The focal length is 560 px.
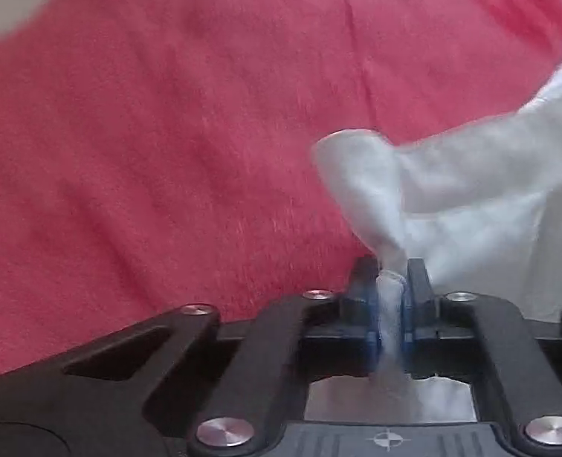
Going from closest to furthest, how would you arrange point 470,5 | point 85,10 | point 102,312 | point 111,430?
point 111,430, point 102,312, point 85,10, point 470,5

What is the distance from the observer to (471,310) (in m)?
0.095

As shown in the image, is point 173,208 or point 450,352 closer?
point 450,352

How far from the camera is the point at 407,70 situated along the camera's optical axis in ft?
0.806

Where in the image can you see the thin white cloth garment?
(537, 201)

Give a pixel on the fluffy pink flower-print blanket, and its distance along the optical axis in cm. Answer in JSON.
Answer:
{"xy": [166, 67], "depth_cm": 21.9}

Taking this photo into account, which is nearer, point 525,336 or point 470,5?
point 525,336

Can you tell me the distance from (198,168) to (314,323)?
0.368 feet

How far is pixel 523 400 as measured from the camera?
6.7 cm

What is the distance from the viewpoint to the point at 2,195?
0.182 metres

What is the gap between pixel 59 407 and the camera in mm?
72

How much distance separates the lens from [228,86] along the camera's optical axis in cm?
22.1

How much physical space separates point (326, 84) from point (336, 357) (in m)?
0.157

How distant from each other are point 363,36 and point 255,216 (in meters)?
0.114

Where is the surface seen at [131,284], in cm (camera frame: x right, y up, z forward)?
(-4.8, -1.9, 17.6)

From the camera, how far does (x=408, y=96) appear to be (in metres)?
0.238

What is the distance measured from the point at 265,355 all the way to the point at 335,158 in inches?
3.03

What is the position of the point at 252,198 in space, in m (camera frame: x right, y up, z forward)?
(-0.010, 0.010, 0.198)

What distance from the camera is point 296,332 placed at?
9.3 centimetres
